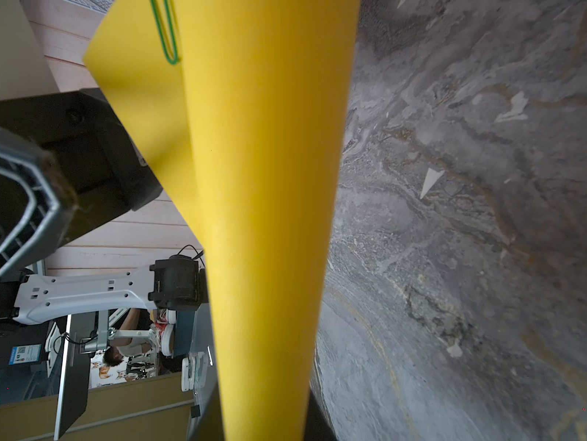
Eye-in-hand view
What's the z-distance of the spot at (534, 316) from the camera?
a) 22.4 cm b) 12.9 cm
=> b
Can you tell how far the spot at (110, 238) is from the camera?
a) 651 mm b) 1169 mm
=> a
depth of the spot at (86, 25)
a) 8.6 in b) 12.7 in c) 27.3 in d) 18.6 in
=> d
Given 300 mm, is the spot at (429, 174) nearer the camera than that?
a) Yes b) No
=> a
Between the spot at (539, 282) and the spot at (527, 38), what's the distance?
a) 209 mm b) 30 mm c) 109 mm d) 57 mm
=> c
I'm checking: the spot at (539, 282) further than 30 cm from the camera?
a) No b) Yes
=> a
